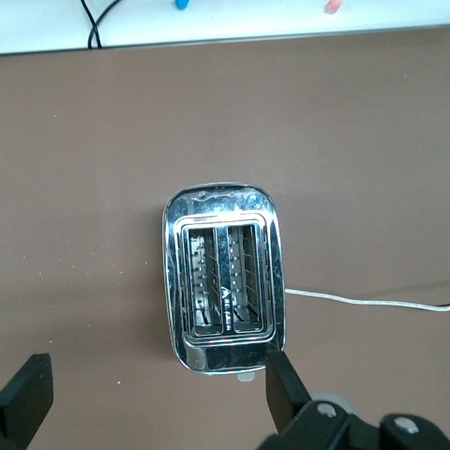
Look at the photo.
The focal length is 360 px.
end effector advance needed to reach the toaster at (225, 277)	30.1 cm
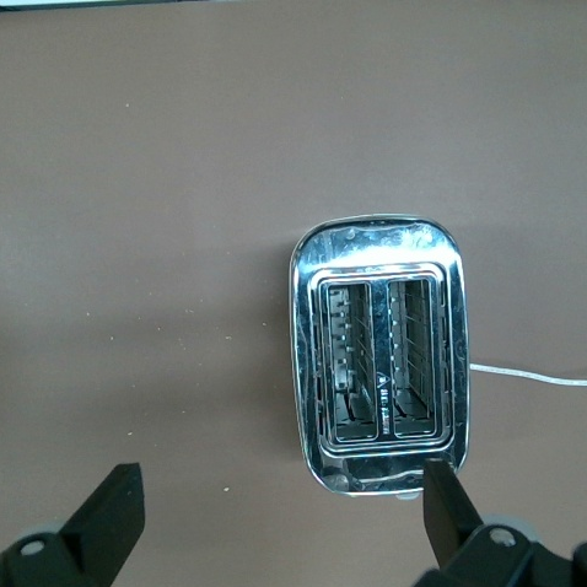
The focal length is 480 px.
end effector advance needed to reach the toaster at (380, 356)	24.8 cm
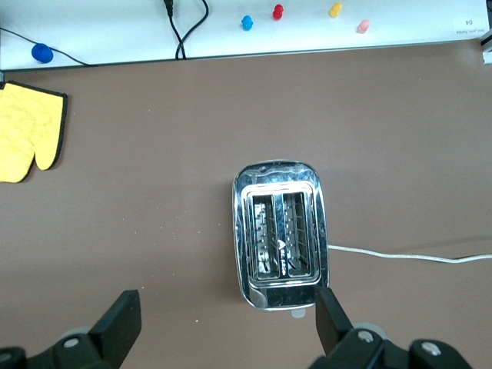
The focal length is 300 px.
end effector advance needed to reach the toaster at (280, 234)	32.3 cm
